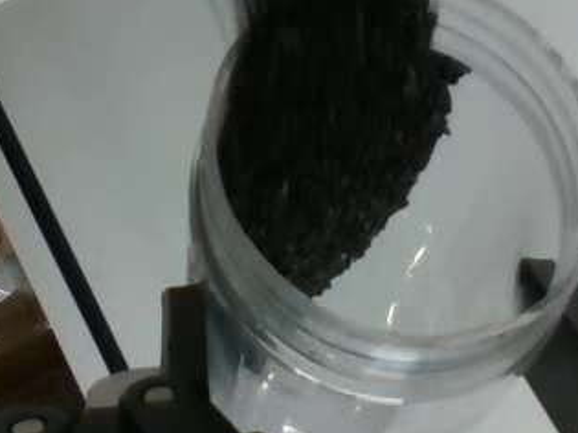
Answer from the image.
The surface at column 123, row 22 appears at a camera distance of 1.144 m.
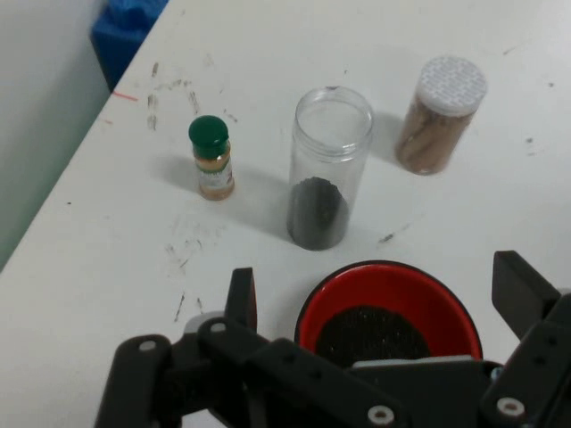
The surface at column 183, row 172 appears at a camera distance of 0.596 m.
